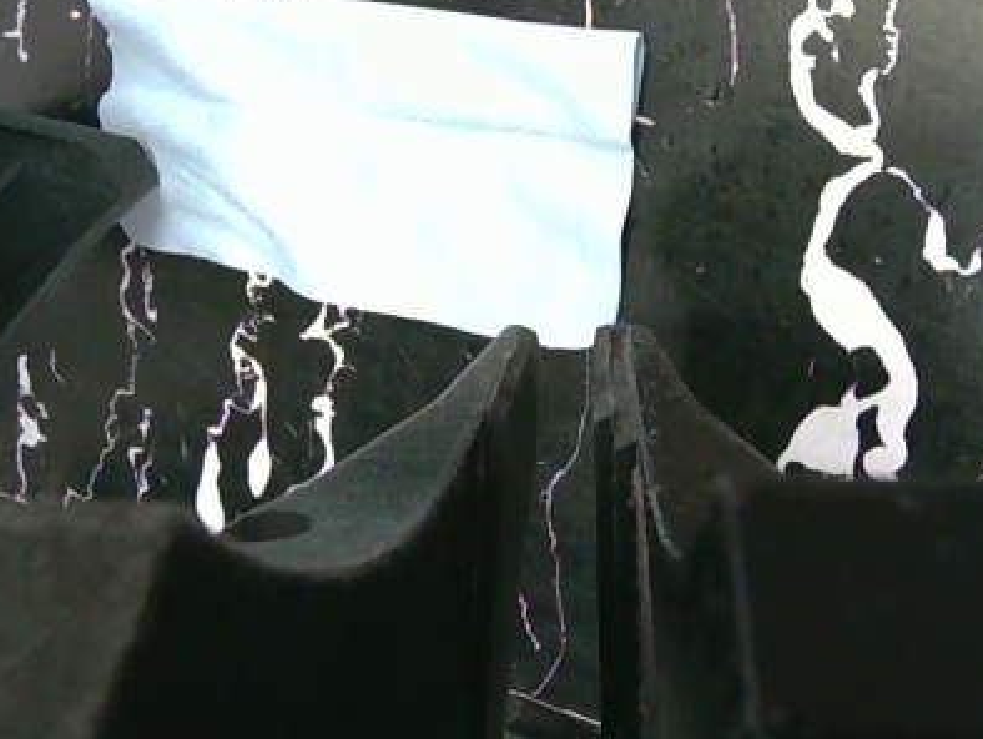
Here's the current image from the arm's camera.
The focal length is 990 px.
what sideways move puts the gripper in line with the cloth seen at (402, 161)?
Left 4 centimeters.
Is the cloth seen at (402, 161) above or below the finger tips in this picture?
Above.
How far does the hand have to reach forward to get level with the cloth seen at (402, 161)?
7 centimeters.
